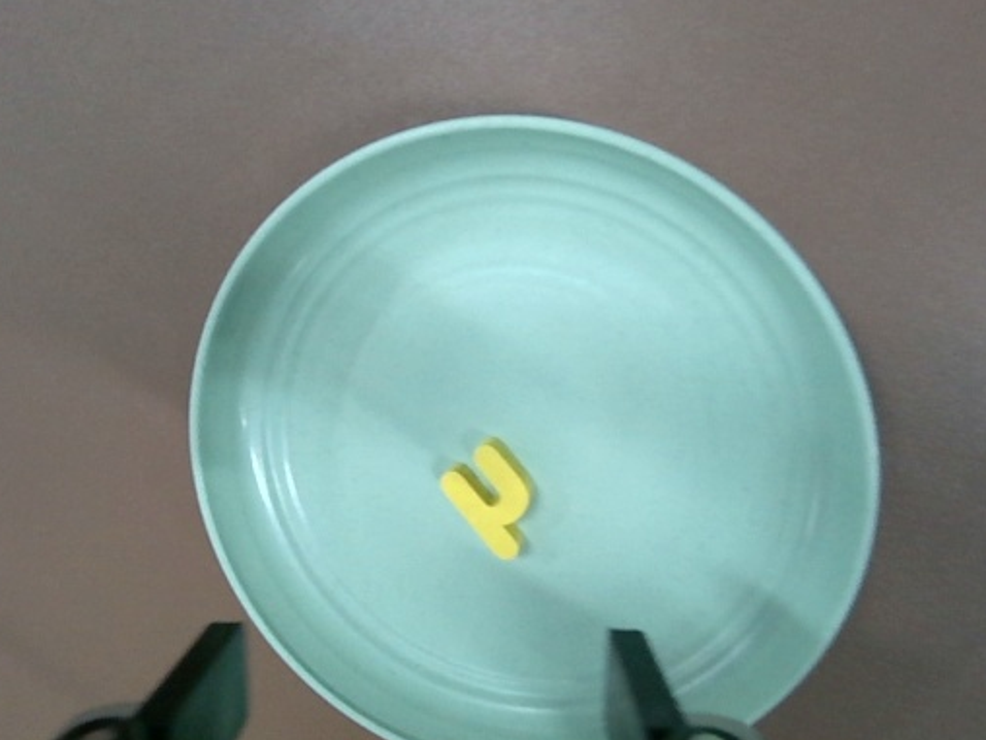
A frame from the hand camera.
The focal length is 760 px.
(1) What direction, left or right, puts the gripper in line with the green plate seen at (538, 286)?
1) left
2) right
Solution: 2) right
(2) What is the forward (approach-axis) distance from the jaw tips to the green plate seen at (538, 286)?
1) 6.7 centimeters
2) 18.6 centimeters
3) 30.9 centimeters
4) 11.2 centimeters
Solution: 1) 6.7 centimeters
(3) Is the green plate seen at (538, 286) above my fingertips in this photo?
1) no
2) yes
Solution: 2) yes
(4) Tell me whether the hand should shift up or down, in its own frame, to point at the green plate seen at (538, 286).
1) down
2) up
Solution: 2) up
